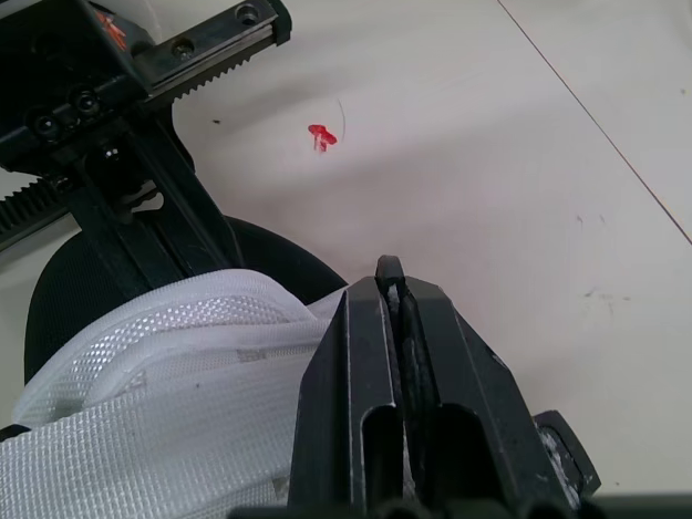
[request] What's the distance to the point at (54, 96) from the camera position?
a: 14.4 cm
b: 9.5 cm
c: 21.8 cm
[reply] b: 9.5 cm
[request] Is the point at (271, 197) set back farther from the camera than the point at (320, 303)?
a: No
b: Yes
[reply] b: Yes
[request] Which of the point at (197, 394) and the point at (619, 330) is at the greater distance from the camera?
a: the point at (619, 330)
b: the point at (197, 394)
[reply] a: the point at (619, 330)
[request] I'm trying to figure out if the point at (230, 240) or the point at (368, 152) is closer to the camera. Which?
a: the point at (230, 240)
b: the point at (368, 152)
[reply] a: the point at (230, 240)
